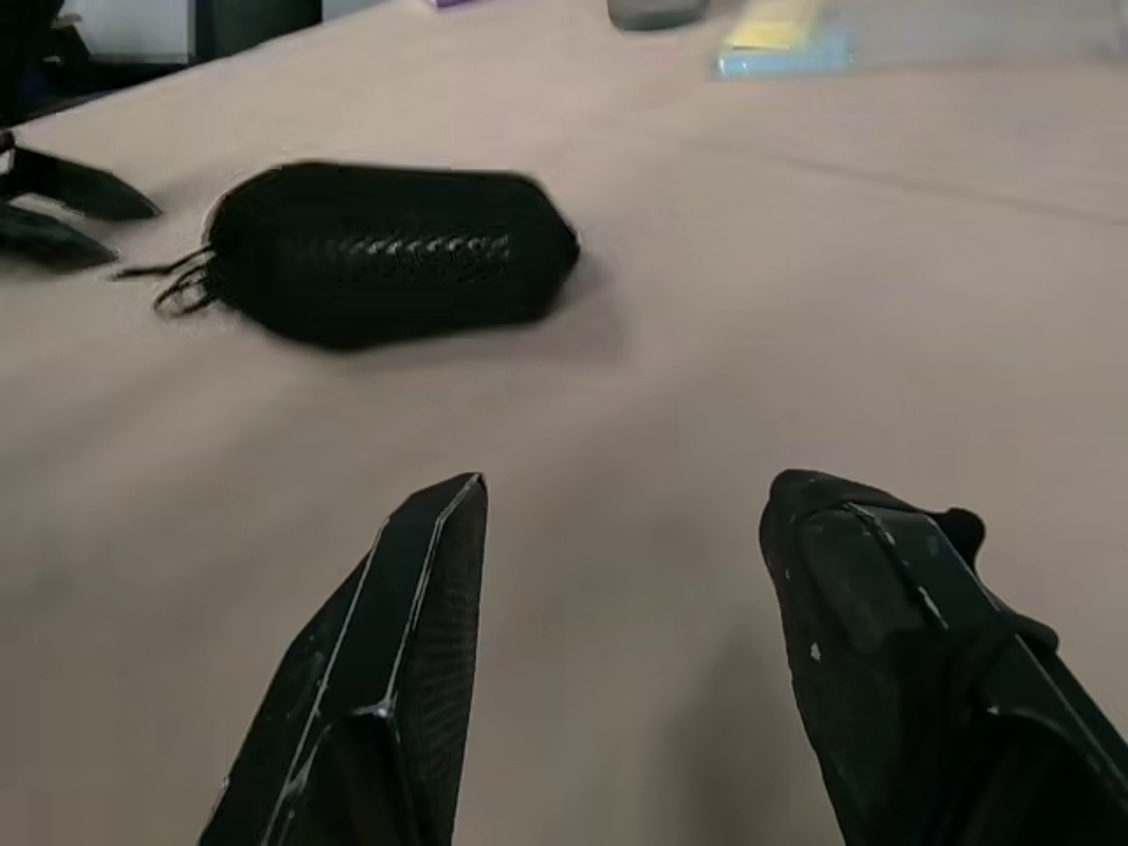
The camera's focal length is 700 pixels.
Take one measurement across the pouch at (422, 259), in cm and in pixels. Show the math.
Actual size ~ 13.6 cm
Endpoints: (200, 247), (573, 268)
Size in the image = sqrt((573 - 200)**2 + (268 - 247)**2) = 374 px
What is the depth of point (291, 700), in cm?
6.0
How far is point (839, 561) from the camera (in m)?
0.073
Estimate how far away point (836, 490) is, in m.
0.083
